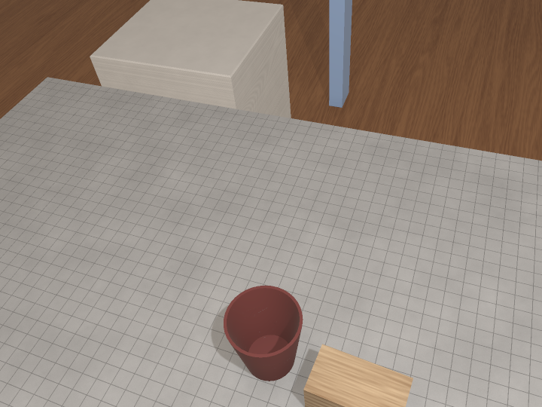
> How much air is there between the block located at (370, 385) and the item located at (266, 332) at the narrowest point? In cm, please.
2.1 centimetres.
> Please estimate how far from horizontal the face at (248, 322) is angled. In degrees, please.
82°.
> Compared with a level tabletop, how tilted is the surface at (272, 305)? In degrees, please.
82°.
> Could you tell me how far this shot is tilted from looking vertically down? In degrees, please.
42°.
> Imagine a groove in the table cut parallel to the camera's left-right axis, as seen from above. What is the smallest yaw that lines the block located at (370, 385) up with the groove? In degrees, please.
25°.
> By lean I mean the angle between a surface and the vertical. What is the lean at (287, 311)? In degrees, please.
8°.
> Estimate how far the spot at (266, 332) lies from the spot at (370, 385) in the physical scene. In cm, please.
13.2 centimetres.
